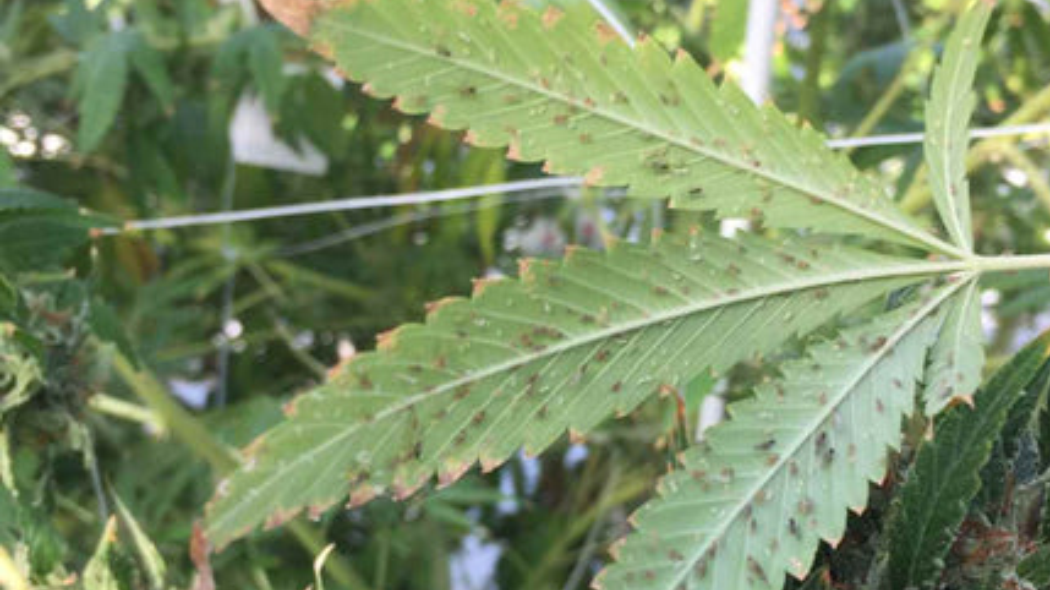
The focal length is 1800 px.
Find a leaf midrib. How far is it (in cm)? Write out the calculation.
Location: (598, 339)
Opposite edges: (241, 495), (965, 265)
Size in the image = √((965 − 241)² + (495 − 265)²) = 760 px
Actual size ≈ 11.0 cm
Distance = focal length × actual size / size in the image = 1800 × 11.0 / 760 = 26.1 cm
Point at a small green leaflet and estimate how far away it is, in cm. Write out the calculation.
Location: (542, 365)
Opposite edges: (214, 503), (933, 263)
Size in the image = √((933 − 214)² + (503 − 263)²) = 758 px
Actual size ≈ 10.7 cm
Distance = focal length × actual size / size in the image = 1800 × 10.7 / 758 = 25.4 cm
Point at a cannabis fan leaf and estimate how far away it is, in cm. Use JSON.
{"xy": [637, 314], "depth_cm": 25.5}
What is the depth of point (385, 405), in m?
0.254
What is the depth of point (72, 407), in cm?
36.0
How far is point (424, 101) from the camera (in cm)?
25.6
